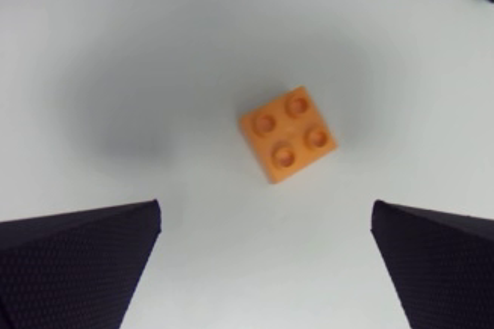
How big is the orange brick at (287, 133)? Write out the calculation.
Actual size ≈ 3.3 cm
Endpoints: (254, 152), (321, 114)
Size in pixels = sqrt((321 - 254)^2 + (152 - 114)^2) = 77 px
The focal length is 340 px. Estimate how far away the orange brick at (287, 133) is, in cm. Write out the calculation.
Depth = focal length * actual size / size in pixels = 340 * 3.3 / 77 = 14.6 cm
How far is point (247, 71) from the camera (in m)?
0.168
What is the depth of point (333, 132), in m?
0.168
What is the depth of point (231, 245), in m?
0.151
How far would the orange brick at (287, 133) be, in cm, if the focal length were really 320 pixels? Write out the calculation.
Depth = focal length * actual size / size in pixels = 320 * 3.3 / 77 = 13.7 cm
